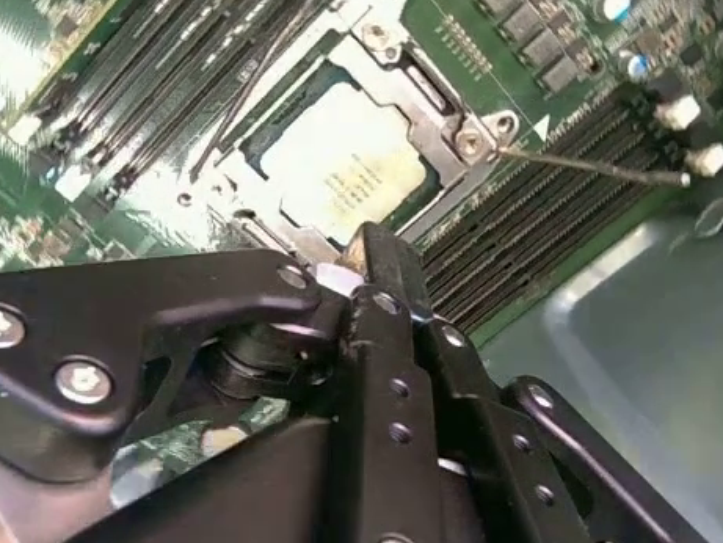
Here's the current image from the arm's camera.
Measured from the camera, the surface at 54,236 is 8.3 inches away.
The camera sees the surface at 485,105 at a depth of 8.1 inches.
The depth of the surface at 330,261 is 8.6 inches.
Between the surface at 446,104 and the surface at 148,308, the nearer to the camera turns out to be the surface at 148,308.
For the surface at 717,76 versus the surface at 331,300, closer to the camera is the surface at 331,300.
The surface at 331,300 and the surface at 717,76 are 6.5 inches apart.
